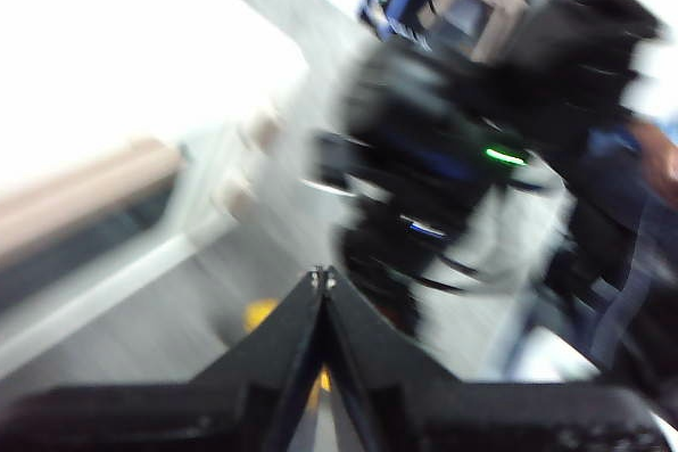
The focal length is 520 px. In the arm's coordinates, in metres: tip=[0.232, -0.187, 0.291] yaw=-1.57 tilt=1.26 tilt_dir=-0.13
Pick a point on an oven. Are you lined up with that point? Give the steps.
Oven: pixel (76, 214)
Where the gripper would land, going straight down: (232, 451)
Offset right in the picture ≈ -0.081 m
Offset up in the picture ≈ 0.089 m
Picture right, in the arm's axes = (cos(yaw), sin(yaw)) = (cos(-1.57), sin(-1.57)) = (0.001, -1.000)
Picture up, in the arm's axes = (-sin(yaw), cos(yaw)) = (1.000, 0.001)
Move = offset right × picture right + offset up × picture up = -0.081 × (0.001, -1.000) + 0.089 × (1.000, 0.001) = (0.089, 0.081) m
New position = tip + move = (0.232, -0.187) + (0.089, 0.081) = (0.321, -0.106) m
Length of the move = √(0.089² + 0.081²) = 0.120 m
Lined up (within 0.02 m)? 0.120 ≥ 0.02, so no
